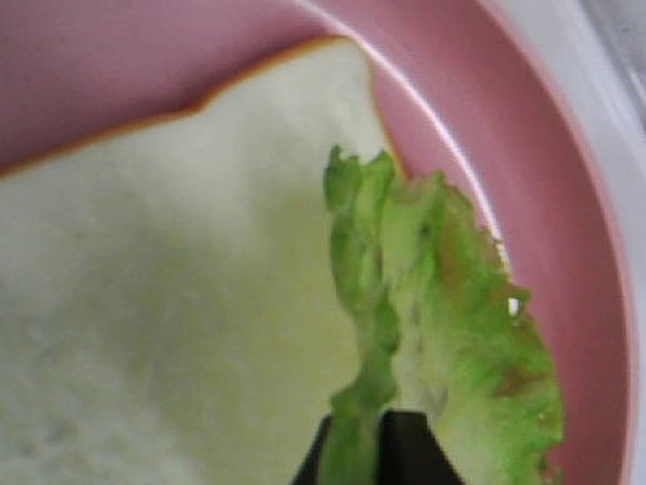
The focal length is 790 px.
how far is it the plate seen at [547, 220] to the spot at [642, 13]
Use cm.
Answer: 7.0
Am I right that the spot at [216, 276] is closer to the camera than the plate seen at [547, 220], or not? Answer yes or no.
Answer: yes
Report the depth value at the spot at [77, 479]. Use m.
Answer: 0.138
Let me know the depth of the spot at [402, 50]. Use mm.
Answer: 175
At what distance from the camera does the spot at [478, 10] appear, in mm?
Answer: 165
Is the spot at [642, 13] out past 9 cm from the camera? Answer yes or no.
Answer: yes
